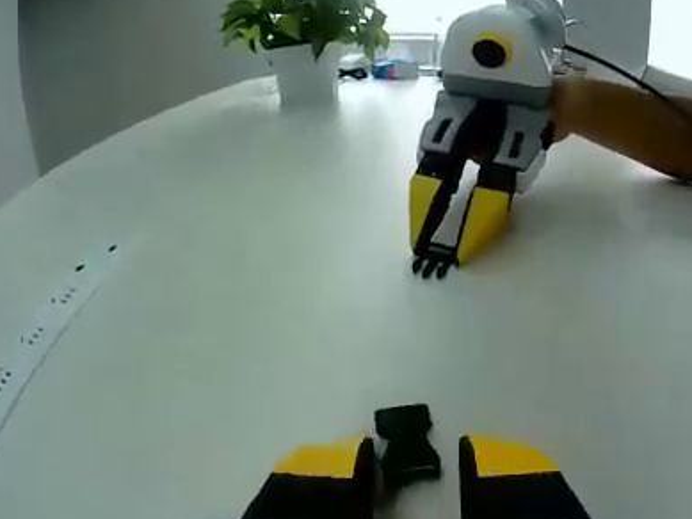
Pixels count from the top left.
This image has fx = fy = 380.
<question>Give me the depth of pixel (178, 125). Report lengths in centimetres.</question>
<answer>Approximately 72.1 centimetres</answer>
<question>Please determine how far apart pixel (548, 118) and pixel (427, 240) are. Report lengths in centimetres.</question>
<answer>Approximately 12.4 centimetres</answer>
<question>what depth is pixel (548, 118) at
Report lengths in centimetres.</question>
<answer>Approximately 21.9 centimetres</answer>
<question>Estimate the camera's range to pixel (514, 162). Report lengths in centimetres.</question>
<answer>Approximately 21.0 centimetres</answer>
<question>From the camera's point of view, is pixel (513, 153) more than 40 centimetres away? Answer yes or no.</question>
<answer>No</answer>
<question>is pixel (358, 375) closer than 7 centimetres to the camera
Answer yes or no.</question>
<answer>No</answer>
